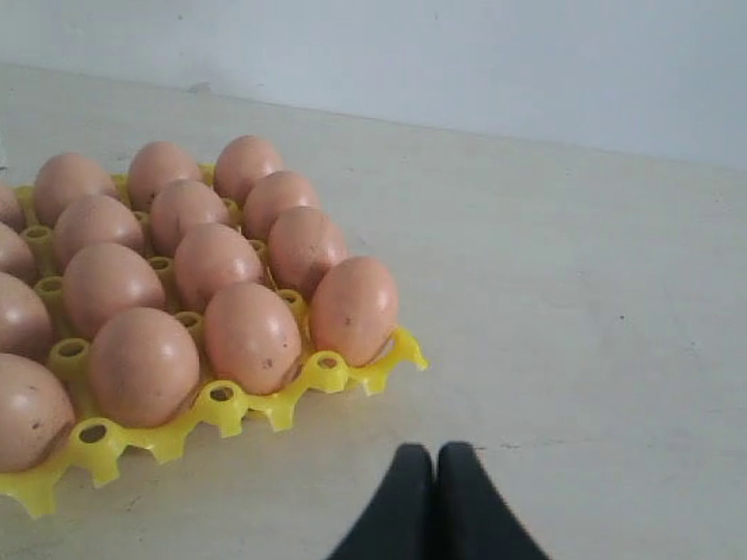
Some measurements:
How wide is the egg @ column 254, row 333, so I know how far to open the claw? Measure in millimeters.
It measures about 40 mm.
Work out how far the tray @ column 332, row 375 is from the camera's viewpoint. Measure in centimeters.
30.4 cm or so.
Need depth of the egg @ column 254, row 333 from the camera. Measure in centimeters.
29.1 cm from the camera.
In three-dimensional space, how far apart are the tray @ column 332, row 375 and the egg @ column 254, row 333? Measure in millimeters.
It comes to 39 mm.
